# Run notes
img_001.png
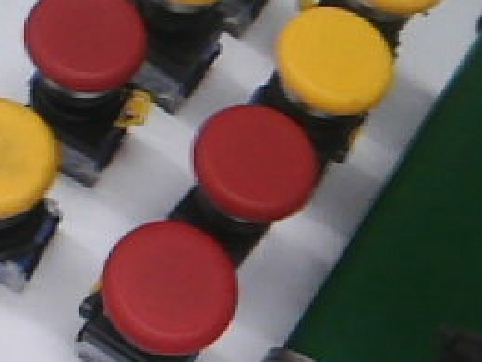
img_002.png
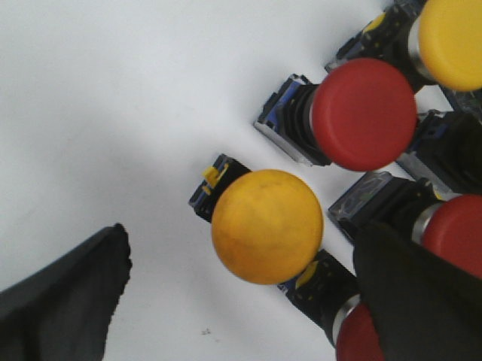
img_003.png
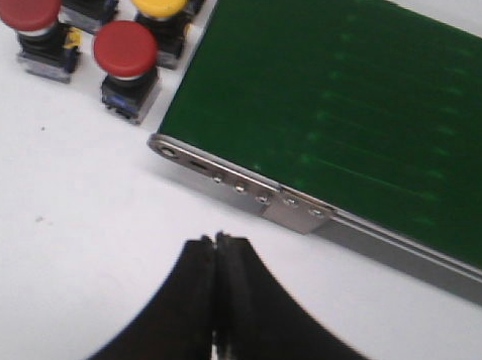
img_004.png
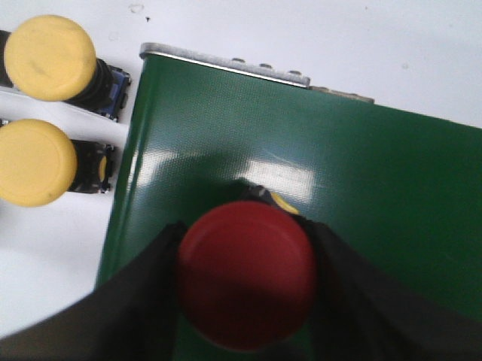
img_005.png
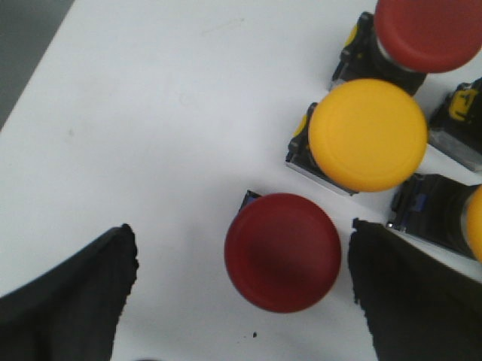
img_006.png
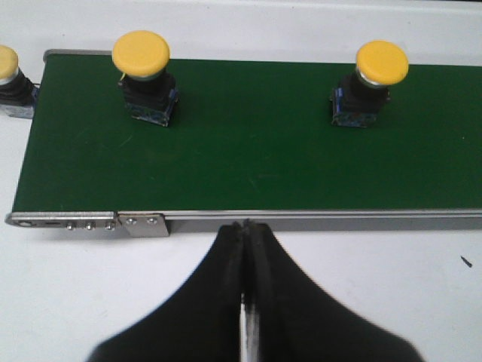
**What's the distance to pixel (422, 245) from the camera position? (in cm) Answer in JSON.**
{"answer_cm": 36.4}

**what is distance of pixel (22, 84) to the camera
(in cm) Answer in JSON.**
{"answer_cm": 34.0}

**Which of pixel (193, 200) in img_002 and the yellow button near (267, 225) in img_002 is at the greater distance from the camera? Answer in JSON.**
{"answer": "pixel (193, 200) in img_002"}

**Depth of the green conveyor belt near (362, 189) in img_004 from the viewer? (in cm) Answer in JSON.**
{"answer_cm": 17.5}

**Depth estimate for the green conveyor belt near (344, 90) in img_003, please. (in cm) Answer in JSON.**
{"answer_cm": 30.8}

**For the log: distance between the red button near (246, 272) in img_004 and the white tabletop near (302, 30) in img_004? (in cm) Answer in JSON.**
{"answer_cm": 19.3}

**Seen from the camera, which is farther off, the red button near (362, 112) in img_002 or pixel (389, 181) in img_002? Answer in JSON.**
{"answer": "pixel (389, 181) in img_002"}

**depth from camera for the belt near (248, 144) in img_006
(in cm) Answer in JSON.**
{"answer_cm": 31.2}

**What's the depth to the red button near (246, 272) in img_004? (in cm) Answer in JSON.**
{"answer_cm": 9.9}

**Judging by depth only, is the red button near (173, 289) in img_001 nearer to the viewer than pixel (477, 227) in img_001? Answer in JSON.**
{"answer": true}

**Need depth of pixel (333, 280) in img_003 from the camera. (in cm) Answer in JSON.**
{"answer_cm": 34.3}

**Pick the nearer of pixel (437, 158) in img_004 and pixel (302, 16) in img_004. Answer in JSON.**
{"answer": "pixel (437, 158) in img_004"}

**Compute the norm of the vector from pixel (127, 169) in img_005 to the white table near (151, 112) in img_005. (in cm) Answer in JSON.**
{"answer_cm": 3.3}

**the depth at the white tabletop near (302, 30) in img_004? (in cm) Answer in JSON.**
{"answer_cm": 24.6}

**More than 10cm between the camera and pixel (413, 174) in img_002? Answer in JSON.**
{"answer": true}

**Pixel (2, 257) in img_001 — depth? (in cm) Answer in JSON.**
{"answer_cm": 29.1}

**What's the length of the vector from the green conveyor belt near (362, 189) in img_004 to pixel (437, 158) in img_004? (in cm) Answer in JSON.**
{"answer_cm": 3.9}

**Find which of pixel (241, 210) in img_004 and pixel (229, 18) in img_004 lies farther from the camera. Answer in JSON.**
{"answer": "pixel (229, 18) in img_004"}

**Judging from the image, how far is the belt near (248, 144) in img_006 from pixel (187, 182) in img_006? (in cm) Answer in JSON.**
{"answer_cm": 6.1}

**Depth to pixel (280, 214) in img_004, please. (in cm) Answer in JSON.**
{"answer_cm": 10.7}

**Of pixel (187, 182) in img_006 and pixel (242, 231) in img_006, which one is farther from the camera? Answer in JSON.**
{"answer": "pixel (187, 182) in img_006"}

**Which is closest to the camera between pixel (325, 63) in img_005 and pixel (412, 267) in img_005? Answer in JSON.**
{"answer": "pixel (412, 267) in img_005"}

